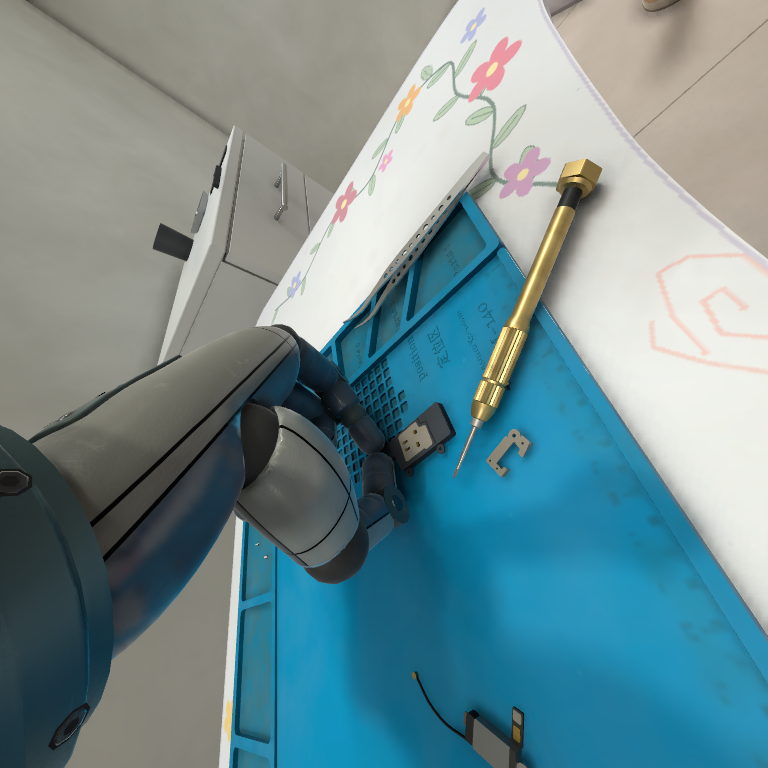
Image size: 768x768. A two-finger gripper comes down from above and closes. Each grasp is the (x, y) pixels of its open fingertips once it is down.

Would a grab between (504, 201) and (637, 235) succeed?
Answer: No

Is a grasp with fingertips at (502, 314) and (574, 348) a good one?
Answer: Yes

